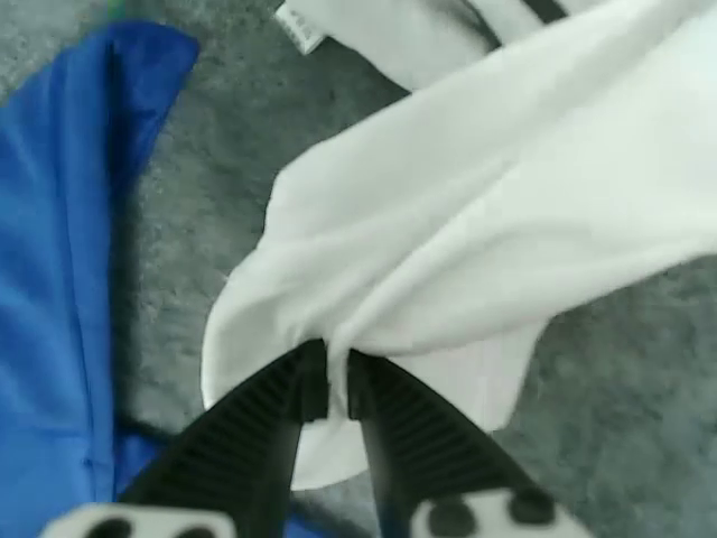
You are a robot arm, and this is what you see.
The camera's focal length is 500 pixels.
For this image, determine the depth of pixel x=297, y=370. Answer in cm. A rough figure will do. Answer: 12 centimetres
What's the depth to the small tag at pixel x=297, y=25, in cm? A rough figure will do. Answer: 14 centimetres
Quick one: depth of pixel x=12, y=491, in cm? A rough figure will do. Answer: 19 centimetres
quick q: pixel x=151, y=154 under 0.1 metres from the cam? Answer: No
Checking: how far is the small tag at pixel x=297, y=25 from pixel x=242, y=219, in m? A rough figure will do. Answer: 0.06 metres
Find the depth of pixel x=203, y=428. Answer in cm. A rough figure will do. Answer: 10 centimetres
